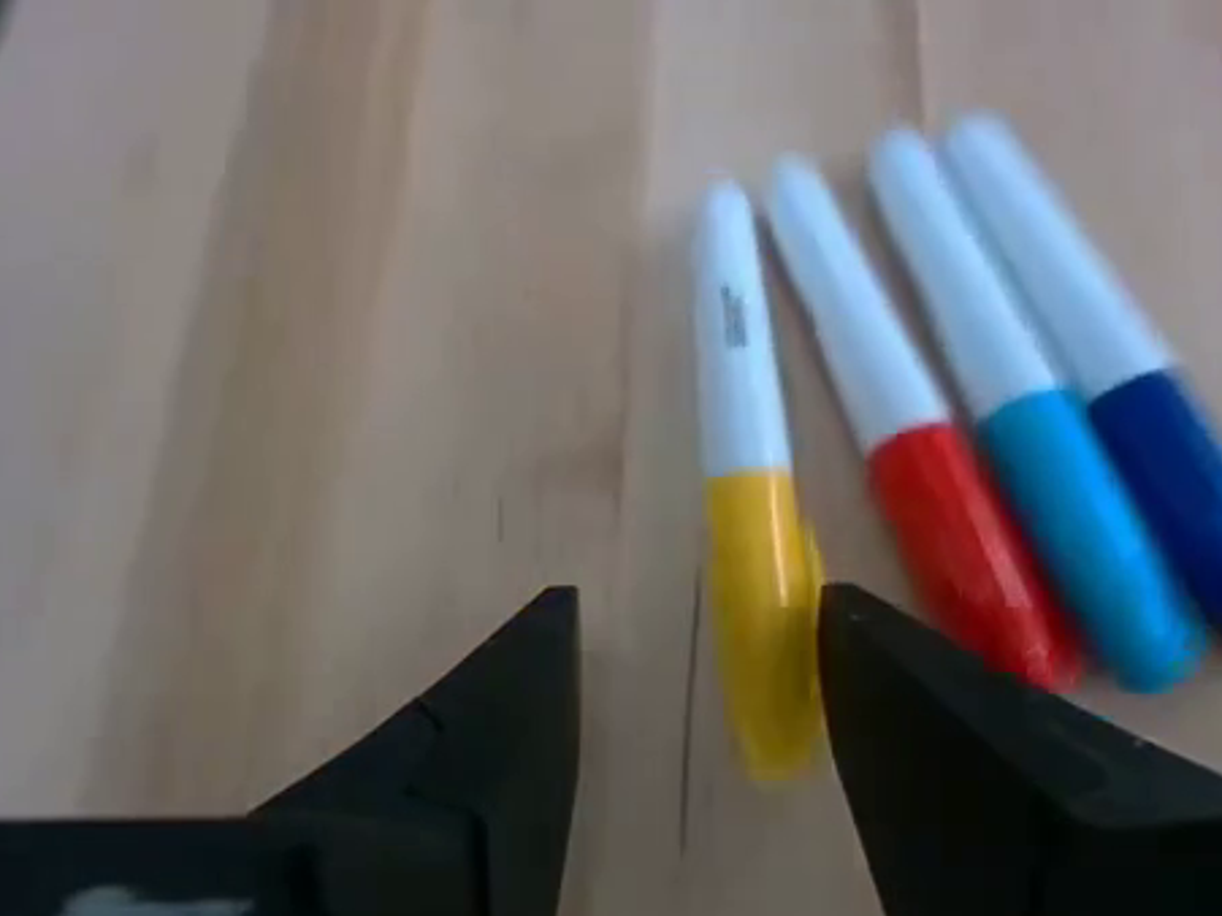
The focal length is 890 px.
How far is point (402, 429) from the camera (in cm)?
13.8
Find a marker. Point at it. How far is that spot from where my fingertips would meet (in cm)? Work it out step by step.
Where the fingertips would meet: pixel (715, 634), depth ≈ 10.9 cm
Marker: pixel (1217, 529), depth ≈ 10.5 cm
Ahead = object depth − fingertip depth = 10.5 − 10.9 = -0.4 cm
Right of the fingertips ≈ 6.0 cm
Down from the fingertips ≈ -1.3 cm
Straight-line distance = √(ahead² + right² + down²) = √((-0.4)² + 6.0² + (-1.3)²) = 6.2 cm
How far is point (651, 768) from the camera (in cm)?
11.5
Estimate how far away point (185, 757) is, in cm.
12.4
